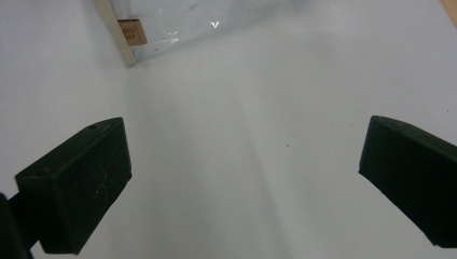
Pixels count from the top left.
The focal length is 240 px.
Quick check: width of the small tan label? Report lengths in centimeters.
Answer: 1.8
Tell me the distance from the camera to the small tan label. Report lengths in centimeters.
Answer: 20.4
